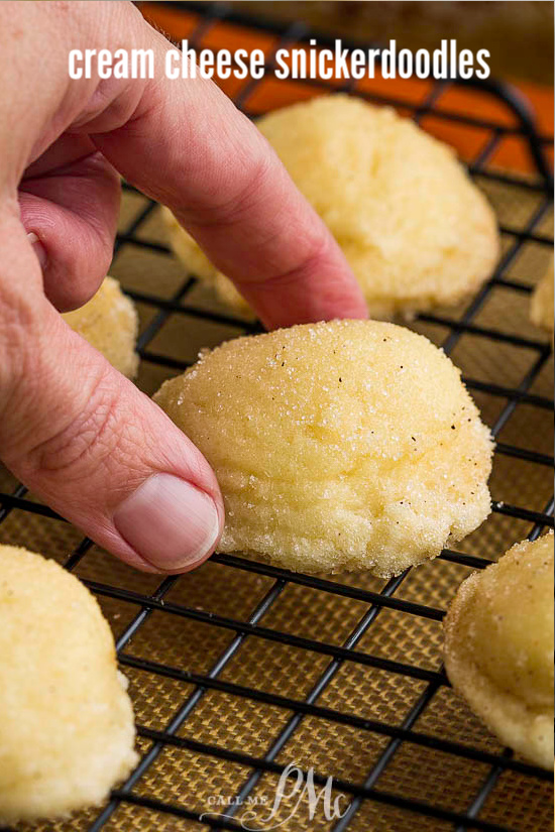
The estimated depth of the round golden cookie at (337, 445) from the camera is two hundred sixty-six millimetres.
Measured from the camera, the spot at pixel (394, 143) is three hundred forty-two millimetres away.
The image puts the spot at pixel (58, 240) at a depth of two hundred seventy millimetres.
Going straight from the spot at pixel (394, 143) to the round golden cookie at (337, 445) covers ninety-three millimetres.
